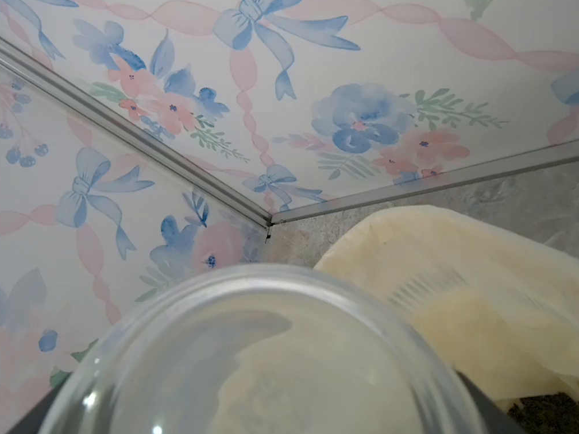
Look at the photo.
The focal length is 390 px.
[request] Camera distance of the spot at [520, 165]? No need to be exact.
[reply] 22 in
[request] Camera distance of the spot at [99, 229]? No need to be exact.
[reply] 27 in
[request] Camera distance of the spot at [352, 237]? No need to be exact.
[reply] 11 in
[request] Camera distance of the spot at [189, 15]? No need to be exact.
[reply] 19 in
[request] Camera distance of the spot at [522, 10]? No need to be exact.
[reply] 15 in
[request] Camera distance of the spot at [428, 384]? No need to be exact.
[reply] 3 in
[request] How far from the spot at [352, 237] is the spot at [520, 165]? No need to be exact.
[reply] 16 in
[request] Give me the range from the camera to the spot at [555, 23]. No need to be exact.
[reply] 15 in
